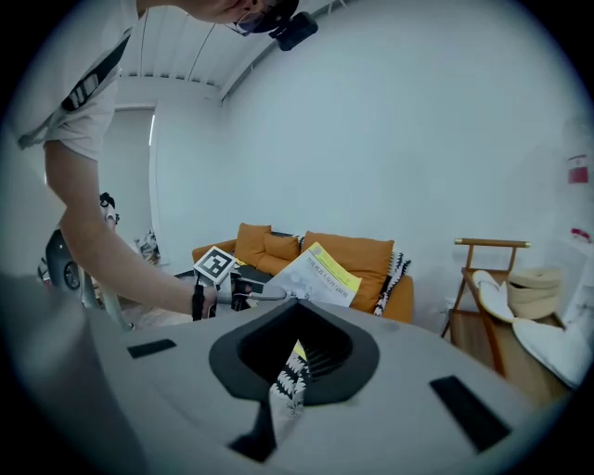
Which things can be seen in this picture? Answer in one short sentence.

There is a person, an orange sofa with cushions, a printed sheet, a black and white square marker, and a wooden chair.

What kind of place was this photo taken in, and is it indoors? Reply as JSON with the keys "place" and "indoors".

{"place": "a room with plain pale walls", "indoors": true}

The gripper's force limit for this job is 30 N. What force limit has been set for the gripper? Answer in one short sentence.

The gripper's force limit is 30 N.

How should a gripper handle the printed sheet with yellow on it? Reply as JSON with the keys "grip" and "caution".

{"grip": "pinch it lightly by an edge", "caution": "avoid creasing or tearing it"}

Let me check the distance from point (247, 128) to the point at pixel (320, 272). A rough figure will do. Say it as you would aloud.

One hundred seventy-eight centimetres

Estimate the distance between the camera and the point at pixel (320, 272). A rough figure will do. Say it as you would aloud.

Thirty-seven centimetres

